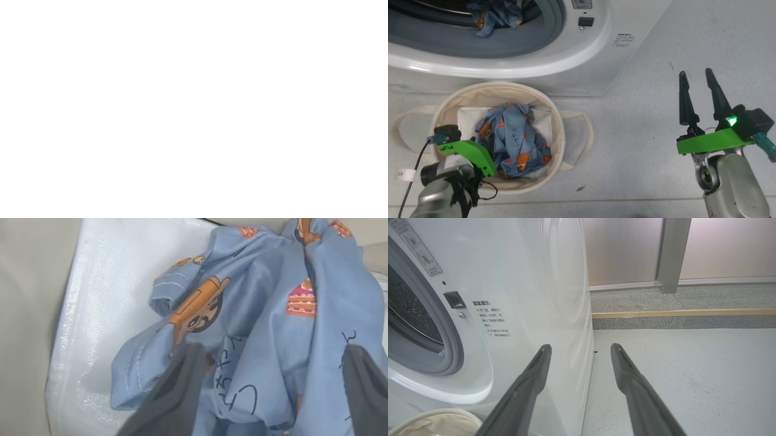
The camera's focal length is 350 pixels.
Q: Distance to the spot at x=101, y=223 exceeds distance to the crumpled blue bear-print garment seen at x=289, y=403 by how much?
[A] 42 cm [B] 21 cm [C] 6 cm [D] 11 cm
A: [C] 6 cm
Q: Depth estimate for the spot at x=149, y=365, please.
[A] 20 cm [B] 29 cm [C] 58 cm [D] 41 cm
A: [A] 20 cm
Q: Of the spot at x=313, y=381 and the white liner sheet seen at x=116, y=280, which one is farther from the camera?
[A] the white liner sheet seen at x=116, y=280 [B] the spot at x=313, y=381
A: [A] the white liner sheet seen at x=116, y=280
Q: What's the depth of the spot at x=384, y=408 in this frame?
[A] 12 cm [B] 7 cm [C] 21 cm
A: [B] 7 cm
